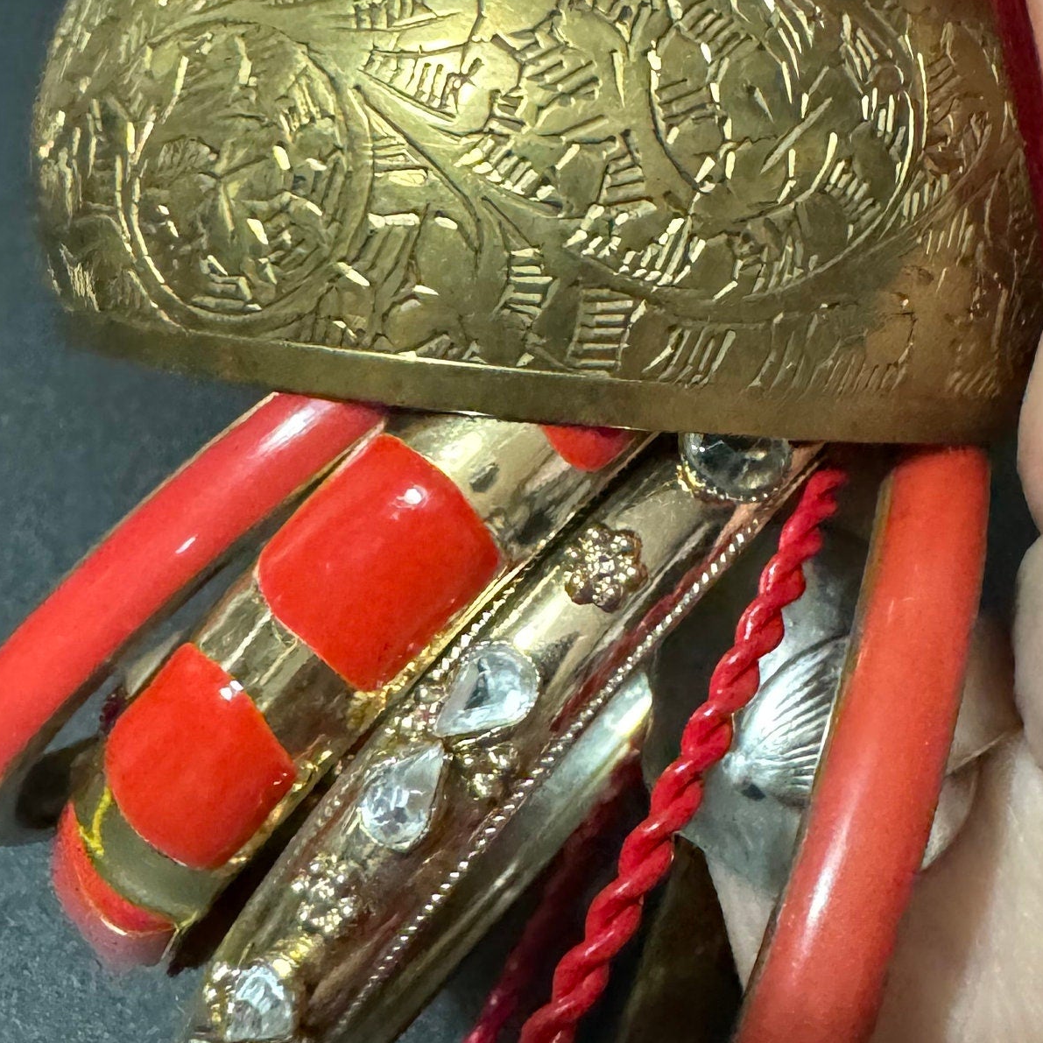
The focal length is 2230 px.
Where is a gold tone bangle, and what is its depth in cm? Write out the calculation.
Position in the image: (540, 179)
Opposite edges: (36, 116), (1037, 242)
Apparent size = sqrt((1037 - 36)**2 + (242 - 116)**2) = 1009 px
True size ~ 6.5 cm
Depth = focal length * true size / apparent size = 2230 * 6.5 / 1009 = 14.4 cm
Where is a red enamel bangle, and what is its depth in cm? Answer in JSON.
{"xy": [790, 1017], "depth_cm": 13.3}
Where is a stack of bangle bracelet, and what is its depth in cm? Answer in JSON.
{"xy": [525, 302], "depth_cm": 14.1}
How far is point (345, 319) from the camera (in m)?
0.143
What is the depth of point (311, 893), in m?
0.146
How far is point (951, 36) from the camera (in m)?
0.153
